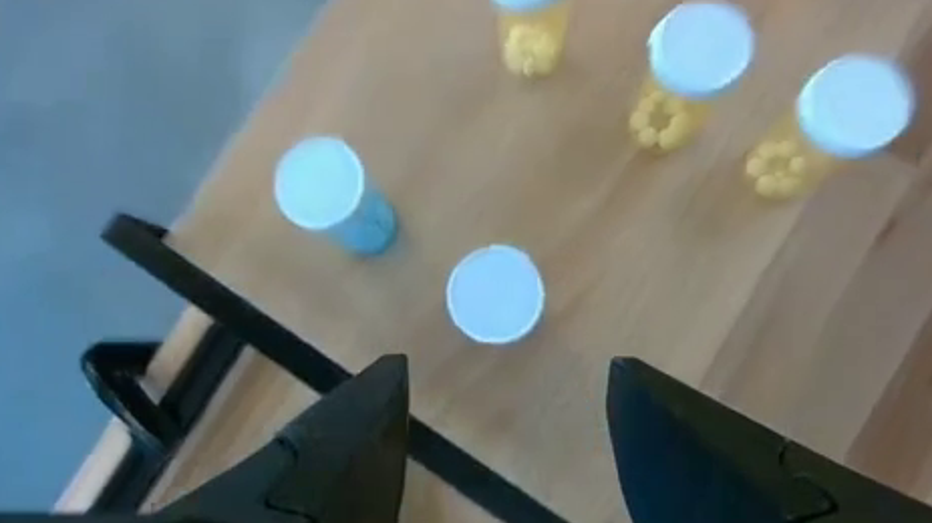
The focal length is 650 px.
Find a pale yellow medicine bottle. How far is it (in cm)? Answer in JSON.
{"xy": [852, 117], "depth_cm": 17.1}
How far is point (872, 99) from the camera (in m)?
0.171
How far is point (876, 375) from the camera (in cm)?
35.2
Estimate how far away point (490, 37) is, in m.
0.245
